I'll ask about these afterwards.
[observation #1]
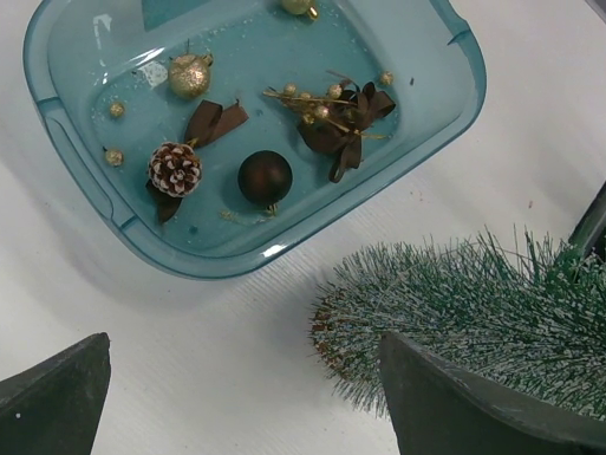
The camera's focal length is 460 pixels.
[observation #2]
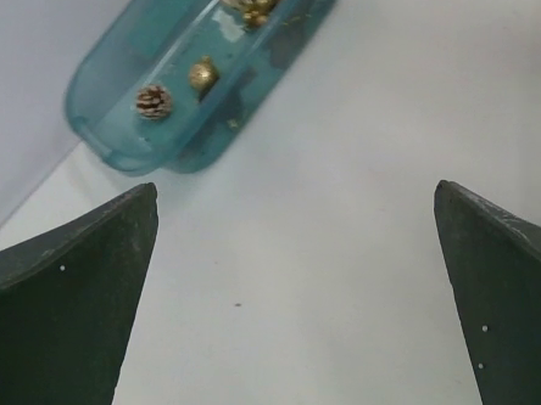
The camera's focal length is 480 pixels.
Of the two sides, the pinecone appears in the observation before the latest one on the left.
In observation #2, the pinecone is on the left.
